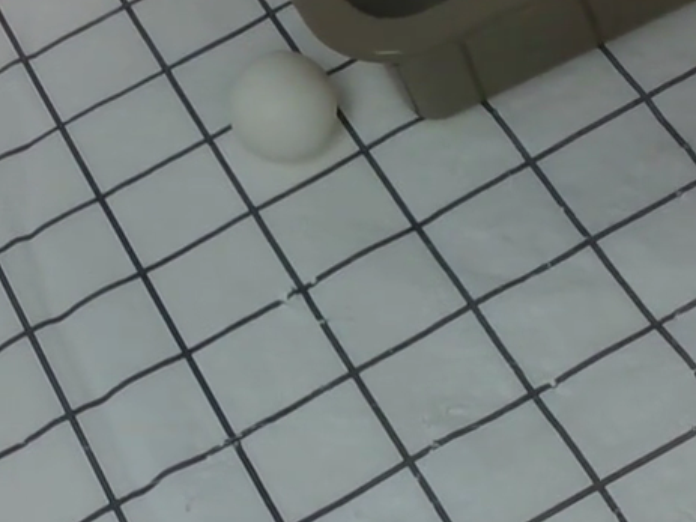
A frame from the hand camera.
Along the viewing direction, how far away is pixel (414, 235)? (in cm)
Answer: 48.9 centimeters
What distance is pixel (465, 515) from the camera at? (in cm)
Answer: 43.5 centimeters
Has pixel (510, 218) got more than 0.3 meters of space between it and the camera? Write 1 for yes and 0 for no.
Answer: 1
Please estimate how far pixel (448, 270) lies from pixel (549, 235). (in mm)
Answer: 37 millimeters
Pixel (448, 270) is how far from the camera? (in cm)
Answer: 48.0 centimeters
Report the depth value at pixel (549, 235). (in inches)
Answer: 18.9 inches
